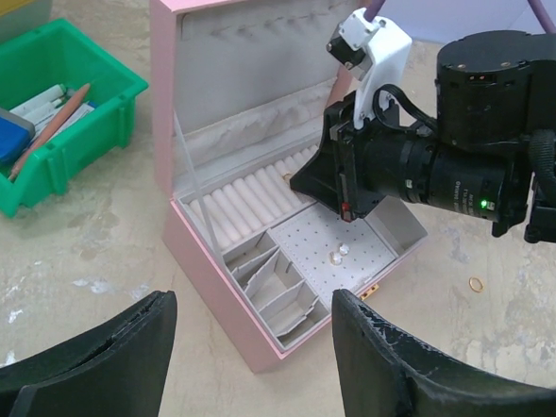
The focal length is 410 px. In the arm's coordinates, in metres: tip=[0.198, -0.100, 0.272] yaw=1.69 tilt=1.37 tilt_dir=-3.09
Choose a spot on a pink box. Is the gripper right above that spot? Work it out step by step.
Pink box: pixel (244, 66)
Spot straight below the gripper: (171, 397)
Gap right in the image ≈ 0.010 m
Gap up in the image ≈ 0.232 m
Image right, in the arm's axes = (cos(yaw), sin(yaw)) = (cos(1.69), sin(1.69)) = (-0.119, 0.993)
Image up, in the arm's axes = (-sin(yaw), cos(yaw)) = (-0.993, -0.119)
Move = gap right * image right + gap up * image up = 0.010 * (-0.119, 0.993) + 0.232 * (-0.993, -0.119) = (-0.232, -0.018) m
New position = tip + move = (0.198, -0.100) + (-0.232, -0.018) = (-0.034, -0.118) m
Length of the move = sqrt((-0.232)^2 + (-0.018)^2) = 0.233 m
Lined up (within 0.02 m)? 0.233 >= 0.02, so no
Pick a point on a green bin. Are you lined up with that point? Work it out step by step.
Green bin: pixel (52, 56)
Spot straight below the gripper: (171, 397)
Gap right in the image ≈ -0.172 m
Gap up in the image ≈ 0.323 m
Image right, in the arm's axes = (cos(yaw), sin(yaw)) = (cos(1.69), sin(1.69)) = (-0.119, 0.993)
Image up, in the arm's axes = (-sin(yaw), cos(yaw)) = (-0.993, -0.119)
Move = gap right * image right + gap up * image up = -0.172 * (-0.119, 0.993) + 0.323 * (-0.993, -0.119) = (-0.300, -0.209) m
New position = tip + move = (0.198, -0.100) + (-0.300, -0.209) = (-0.102, -0.309) m
Length of the move = sqrt((-0.300)^2 + (-0.209)^2) = 0.366 m
Lined up (within 0.02 m)? 0.366 >= 0.02, so no
